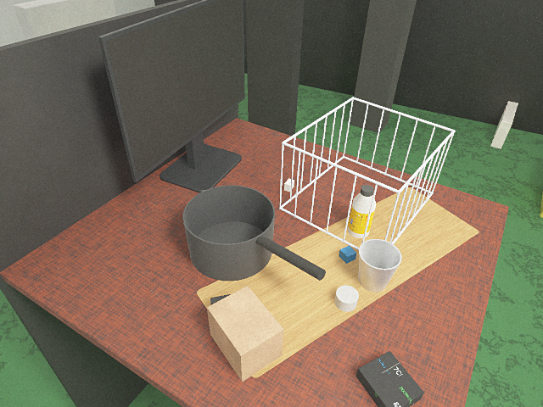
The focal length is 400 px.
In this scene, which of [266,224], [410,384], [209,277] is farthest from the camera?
[266,224]

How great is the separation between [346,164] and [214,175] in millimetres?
414

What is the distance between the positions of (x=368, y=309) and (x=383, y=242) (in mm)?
146

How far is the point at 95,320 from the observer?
78.4 cm

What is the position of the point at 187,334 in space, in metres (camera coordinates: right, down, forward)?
(-0.161, 0.252, 0.765)

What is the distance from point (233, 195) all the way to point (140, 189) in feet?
1.034

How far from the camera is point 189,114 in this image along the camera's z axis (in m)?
1.053

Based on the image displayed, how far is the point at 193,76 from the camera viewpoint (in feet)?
3.350

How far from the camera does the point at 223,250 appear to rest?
0.803 m

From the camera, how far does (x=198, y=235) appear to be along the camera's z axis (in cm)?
96.9

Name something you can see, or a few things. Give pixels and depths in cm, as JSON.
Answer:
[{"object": "monitor", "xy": [177, 88], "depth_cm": 97.6}, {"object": "bottle", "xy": [361, 212], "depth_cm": 92.8}, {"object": "box", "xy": [389, 382], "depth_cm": 66.8}]

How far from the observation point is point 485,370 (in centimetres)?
165.0

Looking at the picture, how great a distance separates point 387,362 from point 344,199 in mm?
498

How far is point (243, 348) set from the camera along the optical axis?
64.7 centimetres

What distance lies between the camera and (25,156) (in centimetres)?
83.2

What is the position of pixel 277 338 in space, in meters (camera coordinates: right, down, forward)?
(0.011, 0.234, 0.685)

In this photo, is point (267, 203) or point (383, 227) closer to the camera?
point (267, 203)

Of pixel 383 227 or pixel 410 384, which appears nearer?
pixel 410 384
